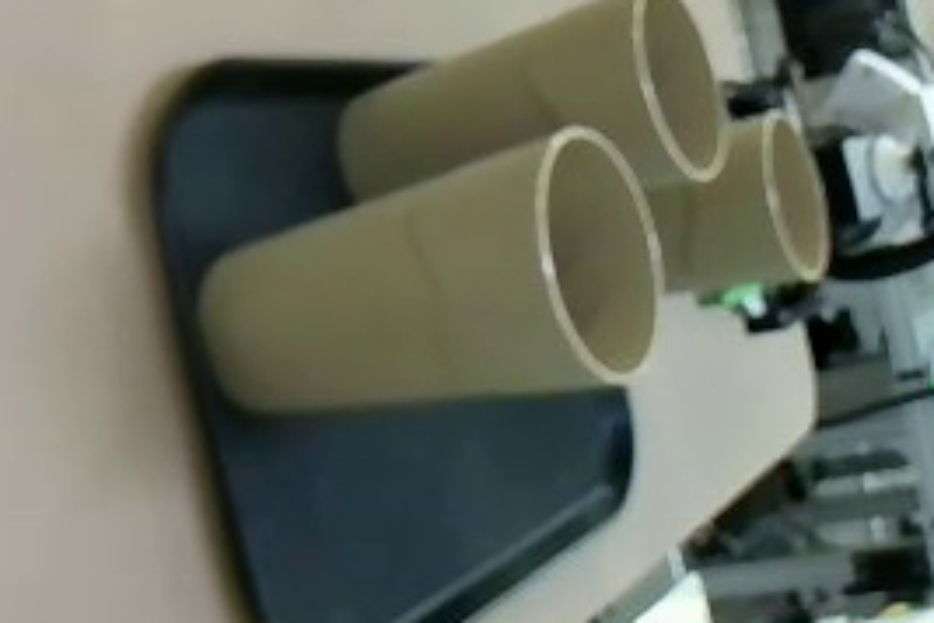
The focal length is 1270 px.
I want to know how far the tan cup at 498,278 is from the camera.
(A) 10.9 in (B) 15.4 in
(B) 15.4 in
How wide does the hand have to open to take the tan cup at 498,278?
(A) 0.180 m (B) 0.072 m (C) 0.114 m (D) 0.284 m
(B) 0.072 m
